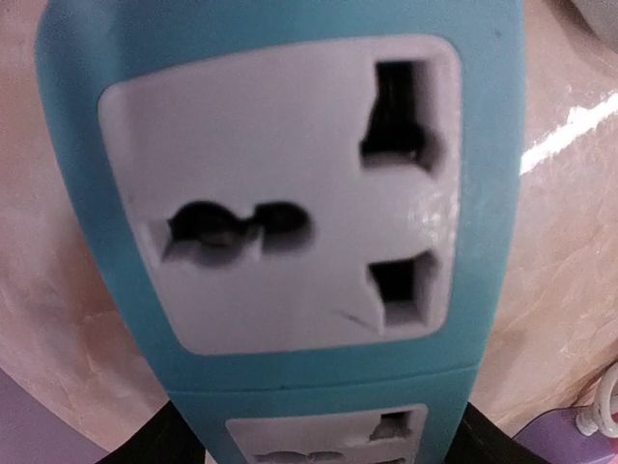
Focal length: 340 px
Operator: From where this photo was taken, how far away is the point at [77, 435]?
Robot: 4.9 in.
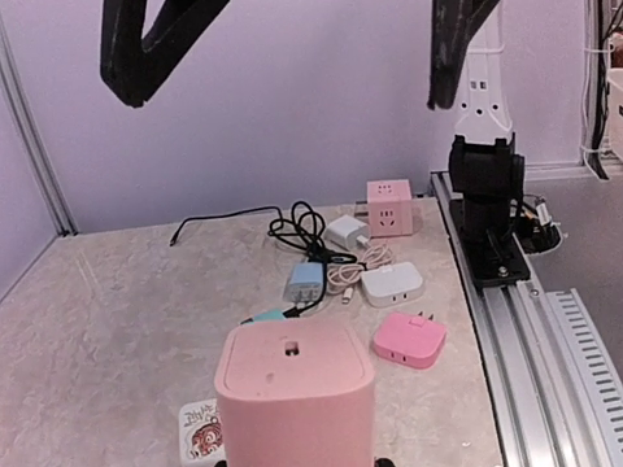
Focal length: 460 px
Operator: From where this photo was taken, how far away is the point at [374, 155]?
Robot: 29.8 in.
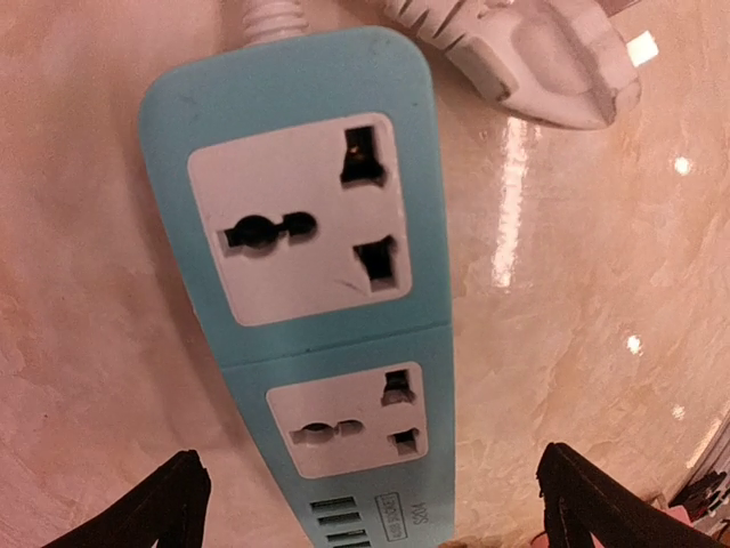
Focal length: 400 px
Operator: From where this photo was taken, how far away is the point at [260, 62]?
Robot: 2.1 in.
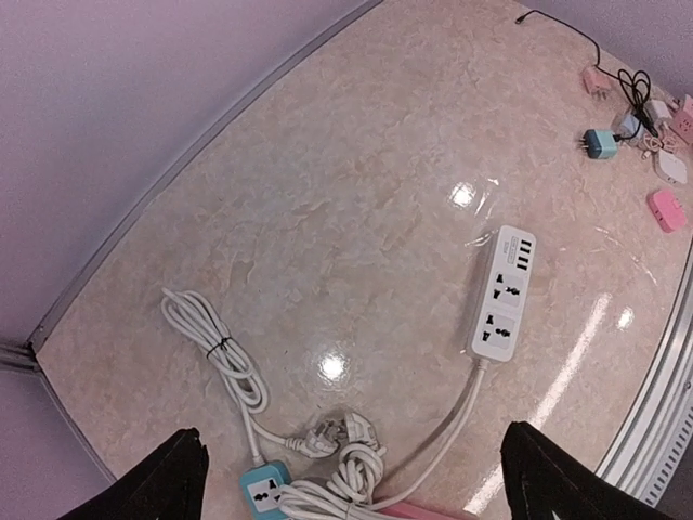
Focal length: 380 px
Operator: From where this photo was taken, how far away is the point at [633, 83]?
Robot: 20.4 in.
